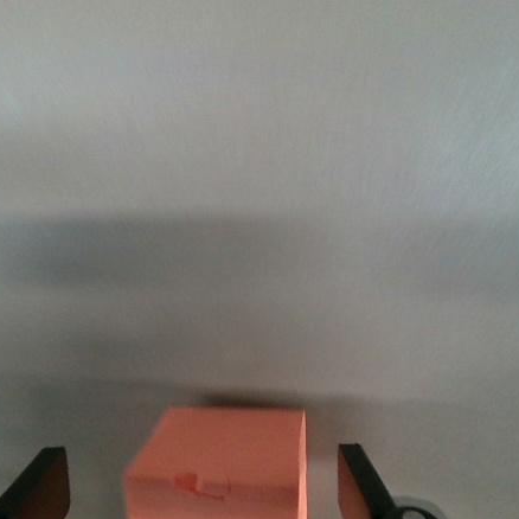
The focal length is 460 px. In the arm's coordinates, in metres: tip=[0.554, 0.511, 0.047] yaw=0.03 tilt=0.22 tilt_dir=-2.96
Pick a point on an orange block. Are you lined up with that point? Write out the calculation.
Orange block: pixel (217, 491)
Where the gripper would land: (203, 453)
Gap right in the picture ≈ 0.011 m
Gap up in the picture ≈ 0.000 m
Picture right, in the arm's axes = (cos(yaw), sin(yaw)) = (cos(0.03), sin(0.03)) = (1.000, 0.030)
Picture up, in the arm's axes = (-sin(yaw), cos(yaw)) = (-0.030, 1.000)
Move = gap right * picture right + gap up * picture up = 0.011 * (1.000, 0.030) + 0.000 * (-0.030, 1.000) = (0.011, 0.000) m
Goal = tip + move = (0.554, 0.511) + (0.011, 0.000) = (0.565, 0.511) m
Distance to move = sqrt(0.011^2 + 0.000^2) = 0.011 m
Lined up (within 0.02 m)? 0.011 < 0.02, so yes
